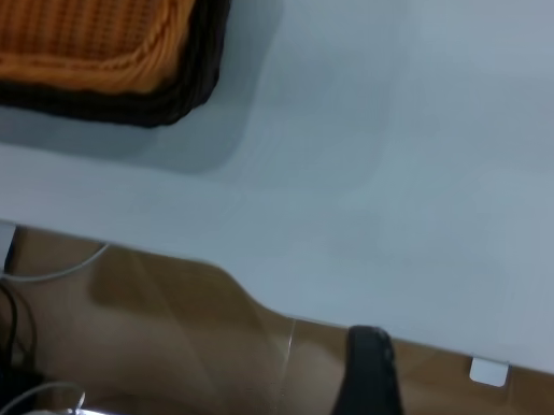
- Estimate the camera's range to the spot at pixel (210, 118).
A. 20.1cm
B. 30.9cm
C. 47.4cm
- C.
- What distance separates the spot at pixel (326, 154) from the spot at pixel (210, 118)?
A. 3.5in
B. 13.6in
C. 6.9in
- A.
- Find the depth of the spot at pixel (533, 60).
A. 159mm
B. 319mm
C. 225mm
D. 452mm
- D.
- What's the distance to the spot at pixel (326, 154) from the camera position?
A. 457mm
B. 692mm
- A.
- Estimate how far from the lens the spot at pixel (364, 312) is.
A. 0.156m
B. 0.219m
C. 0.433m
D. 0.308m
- C.
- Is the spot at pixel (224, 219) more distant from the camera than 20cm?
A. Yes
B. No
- A.
